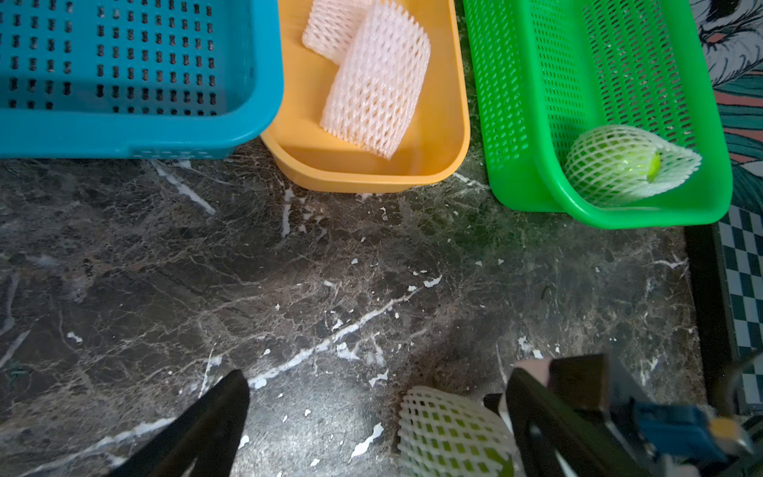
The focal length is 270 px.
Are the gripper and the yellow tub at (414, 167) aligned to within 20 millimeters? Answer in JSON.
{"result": false}
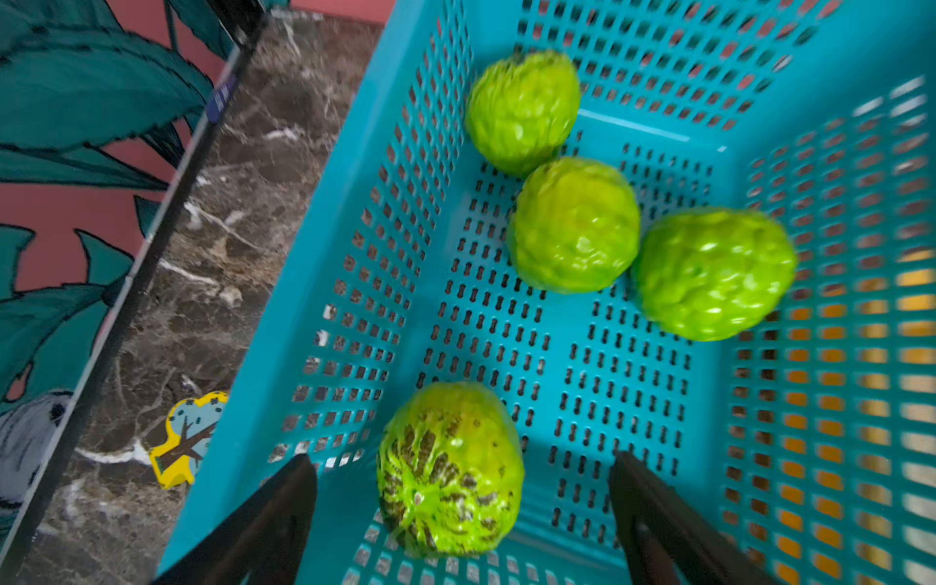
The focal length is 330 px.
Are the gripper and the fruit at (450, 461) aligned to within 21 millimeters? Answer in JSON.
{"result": false}
